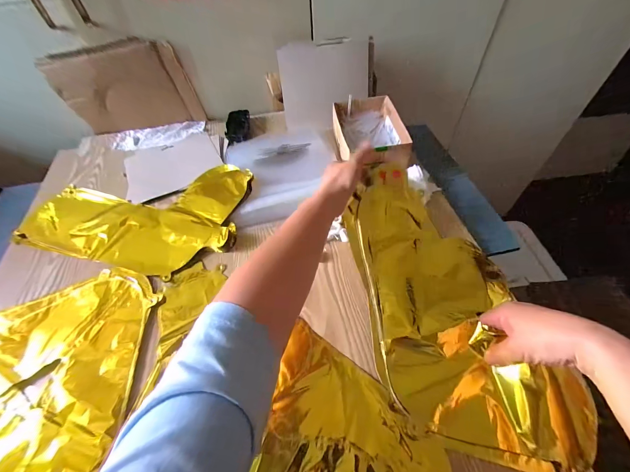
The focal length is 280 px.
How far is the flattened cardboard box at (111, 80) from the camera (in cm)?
64.4
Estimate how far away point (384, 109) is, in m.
0.579
